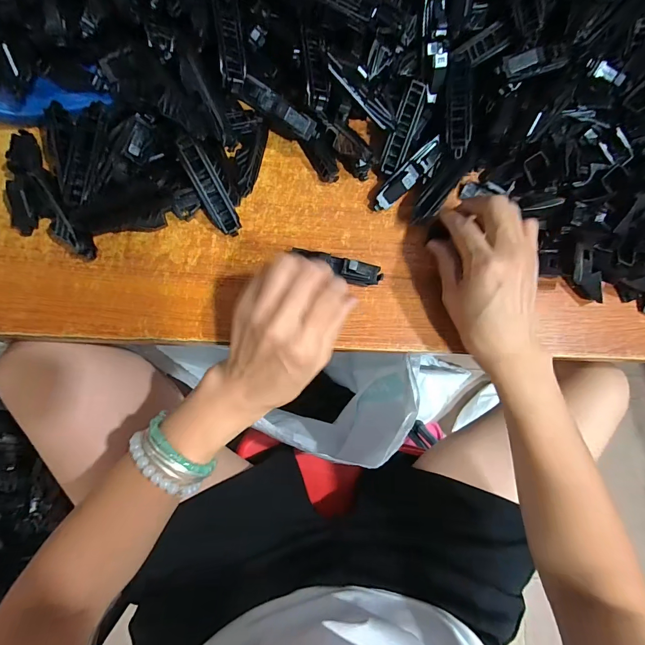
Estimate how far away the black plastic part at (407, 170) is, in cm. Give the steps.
Endpoints: (373, 209), (440, 144)
Real span ≈ 7.8 cm
Span in the image = √((440 − 373)² + (209 − 144)²) = 93 px
Focal length ≈ 360 px
Depth = focal length × real span / span in the image = 360 × 7.8 / 93 = 30.2 cm
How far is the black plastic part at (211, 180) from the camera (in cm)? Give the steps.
Endpoints: (181, 135), (233, 235)
Real span ≈ 8.8 cm
Span in the image = √((233 − 181)² + (235 − 135)²) = 113 px
Depth = focal length × real span / span in the image = 360 × 8.8 / 113 = 28.0 cm
